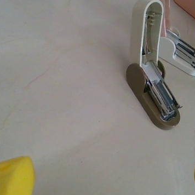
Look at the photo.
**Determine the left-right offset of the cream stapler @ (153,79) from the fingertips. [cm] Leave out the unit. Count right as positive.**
3.6

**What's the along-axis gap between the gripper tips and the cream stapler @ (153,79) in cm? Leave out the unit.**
10.7

